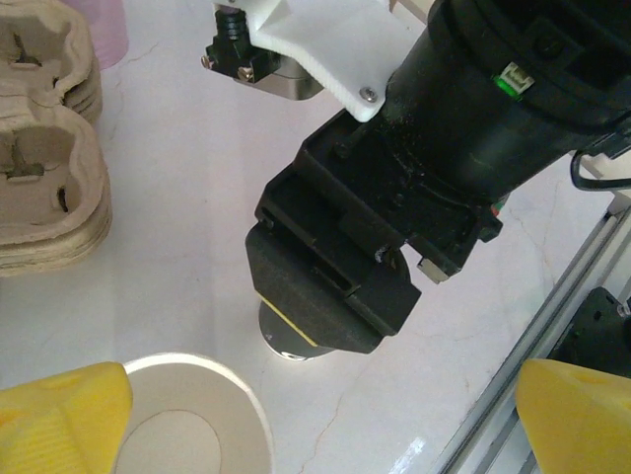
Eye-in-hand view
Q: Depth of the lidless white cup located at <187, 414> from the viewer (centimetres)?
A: 24.6
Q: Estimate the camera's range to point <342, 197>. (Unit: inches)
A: 4.6
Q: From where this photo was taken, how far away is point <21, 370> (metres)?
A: 0.250
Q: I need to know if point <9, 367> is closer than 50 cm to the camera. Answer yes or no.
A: Yes.
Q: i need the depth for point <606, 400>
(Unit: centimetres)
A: 6.9
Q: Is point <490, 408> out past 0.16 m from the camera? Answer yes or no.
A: Yes.
